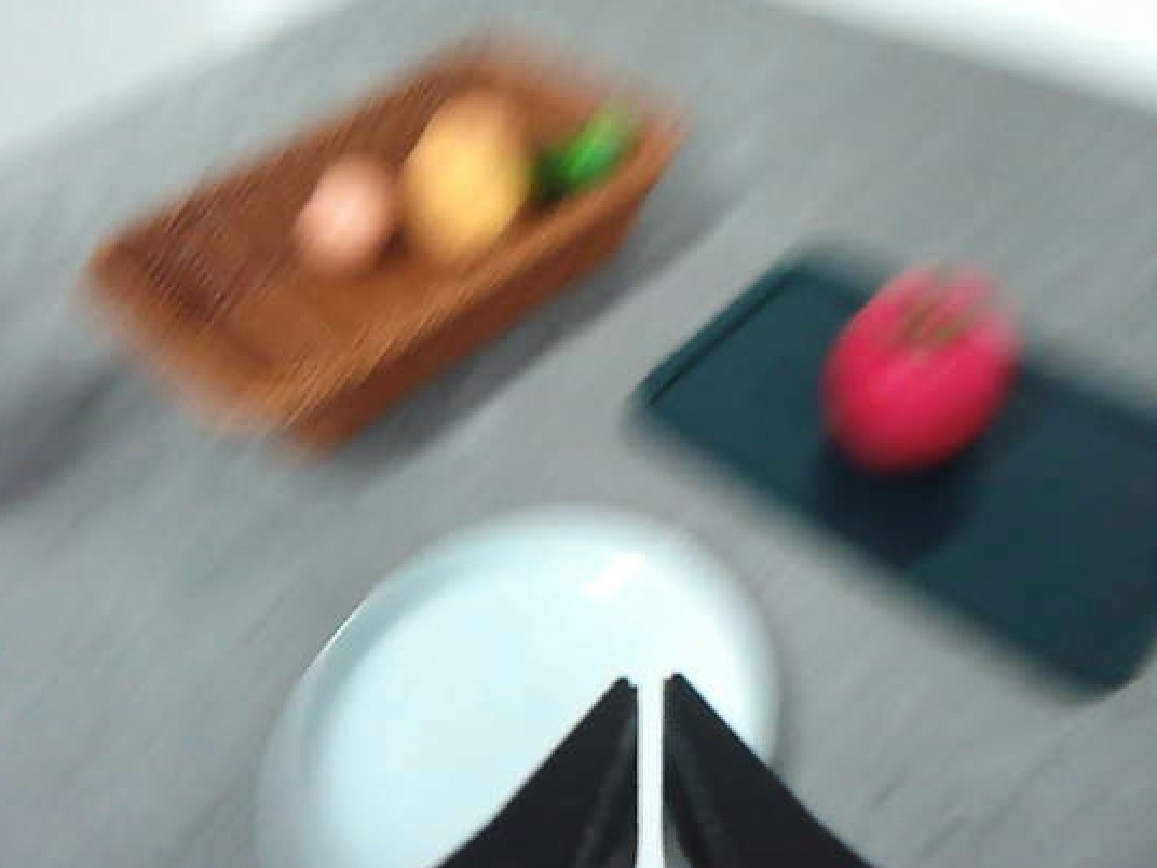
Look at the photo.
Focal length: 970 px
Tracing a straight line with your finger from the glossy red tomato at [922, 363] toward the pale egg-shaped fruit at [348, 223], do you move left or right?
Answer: left
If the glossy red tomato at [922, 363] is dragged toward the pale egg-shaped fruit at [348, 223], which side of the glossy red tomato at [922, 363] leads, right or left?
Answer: left
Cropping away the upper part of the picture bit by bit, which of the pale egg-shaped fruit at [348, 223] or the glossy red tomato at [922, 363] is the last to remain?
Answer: the glossy red tomato
